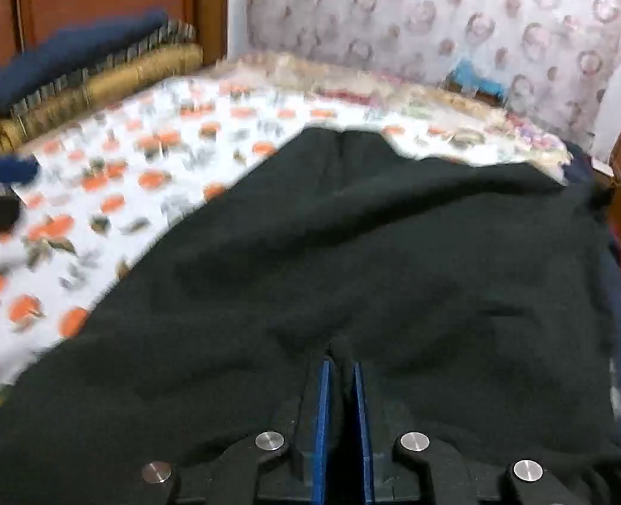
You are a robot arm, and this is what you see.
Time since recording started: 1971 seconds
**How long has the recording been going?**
The recording has been going for 1971 seconds.

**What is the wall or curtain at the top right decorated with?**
Circles and round spots

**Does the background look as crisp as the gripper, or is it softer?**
The background looks softer and a bit blurry compared with the gripper.

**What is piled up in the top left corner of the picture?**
It is a stack of folded fabrics.

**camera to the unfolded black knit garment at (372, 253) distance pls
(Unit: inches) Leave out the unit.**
8

